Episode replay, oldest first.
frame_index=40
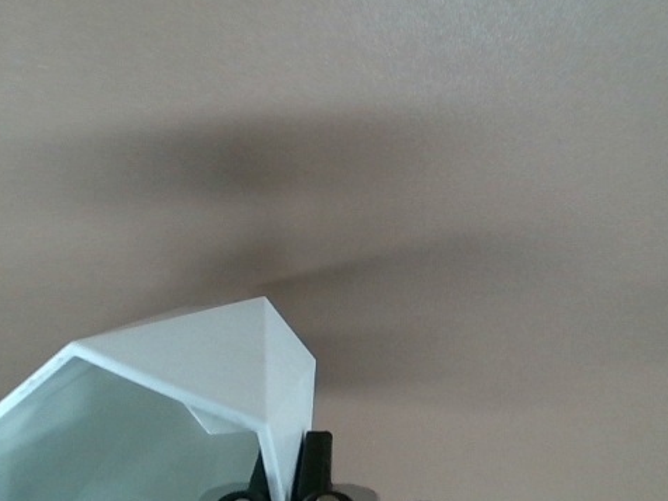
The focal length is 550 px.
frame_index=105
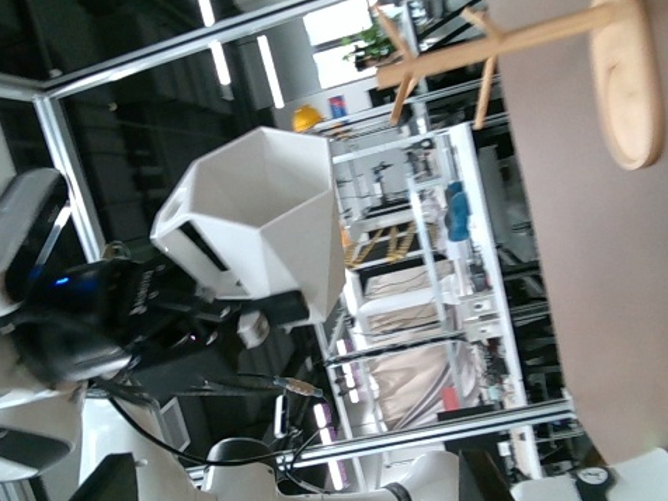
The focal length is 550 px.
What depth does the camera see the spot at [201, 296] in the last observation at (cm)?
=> The spot at [201, 296] in the last observation is at a depth of 35.7 cm.
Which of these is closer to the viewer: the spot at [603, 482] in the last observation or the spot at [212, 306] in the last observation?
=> Out of the spot at [603, 482] in the last observation and the spot at [212, 306] in the last observation, closest to the camera is the spot at [212, 306] in the last observation.
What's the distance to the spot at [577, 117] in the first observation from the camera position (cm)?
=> The spot at [577, 117] in the first observation appears at a camera distance of 20.3 cm.
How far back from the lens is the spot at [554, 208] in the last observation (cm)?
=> The spot at [554, 208] in the last observation is at a depth of 112.5 cm.
